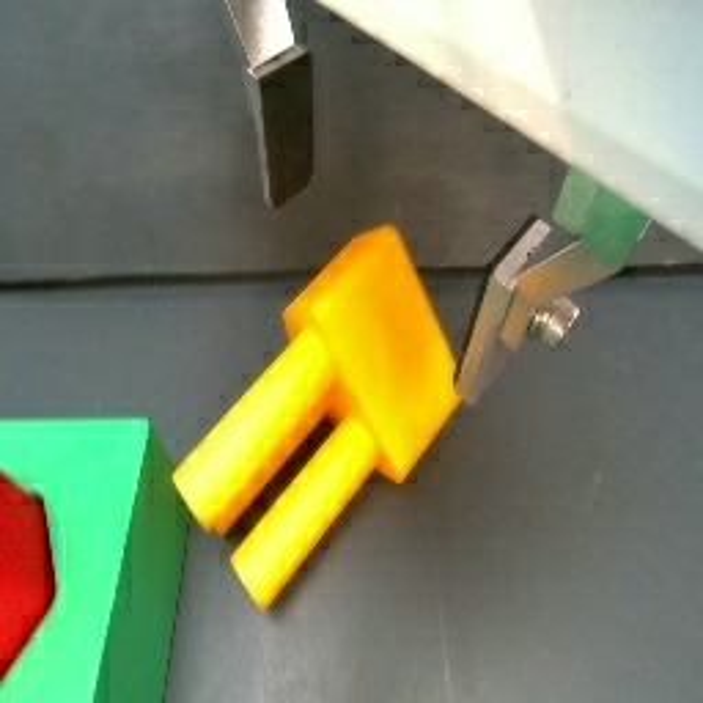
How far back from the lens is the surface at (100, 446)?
That's 14.3 cm.
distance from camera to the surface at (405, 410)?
Roughly 16.2 cm from the viewpoint.
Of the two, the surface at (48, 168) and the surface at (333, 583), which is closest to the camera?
The surface at (333, 583), it seems.
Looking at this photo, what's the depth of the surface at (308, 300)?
Roughly 15.4 cm from the viewpoint.
